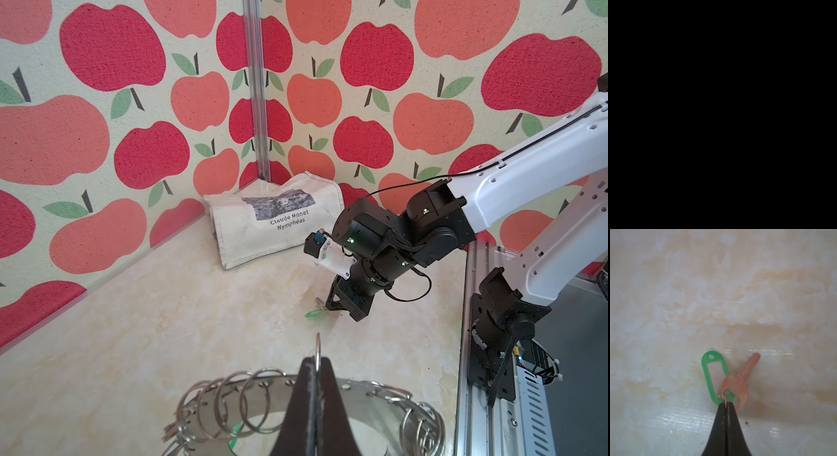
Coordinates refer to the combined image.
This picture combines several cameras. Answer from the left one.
Need depth of the spot at (181, 384) from the camera. Reply in plain English. The camera's distance to the spot at (181, 384) comes out to 42.8 centimeters.
So how far away from us is the spot at (399, 71) in this picture? Reply in plain English. Looking through the camera, the spot at (399, 71) is about 60.9 centimeters away.
Okay, how far behind the spot at (330, 374) does the spot at (233, 65) sit? Reply in plain English. The additional distance from the camera to the spot at (233, 65), beyond the spot at (330, 374), is 66.2 centimeters.
What depth would a depth sensor at the camera report for the spot at (569, 298)? Reply in plain English. The spot at (569, 298) sits 55.9 centimeters from the camera.
Determine whether the spot at (186, 376) is positioned farther from the camera than the spot at (109, 55). nope
Please give distance of the spot at (569, 298) from the spot at (233, 65). Reply in plain English. A straight line from the spot at (569, 298) to the spot at (233, 65) would be 102.1 centimeters long.
How far apart, point to point, are the spot at (109, 55) and the spot at (330, 374)? Reply in plain English. distance from the spot at (109, 55) to the spot at (330, 374) is roughly 66.8 centimeters
